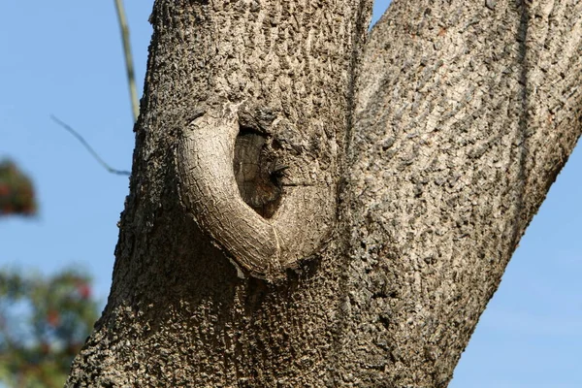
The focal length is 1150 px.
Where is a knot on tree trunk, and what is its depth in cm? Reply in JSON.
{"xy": [259, 185], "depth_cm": 129.3}
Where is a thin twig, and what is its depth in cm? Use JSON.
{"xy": [89, 147], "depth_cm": 186.9}
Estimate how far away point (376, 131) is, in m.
1.446
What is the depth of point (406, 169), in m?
1.418
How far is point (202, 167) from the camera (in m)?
1.243
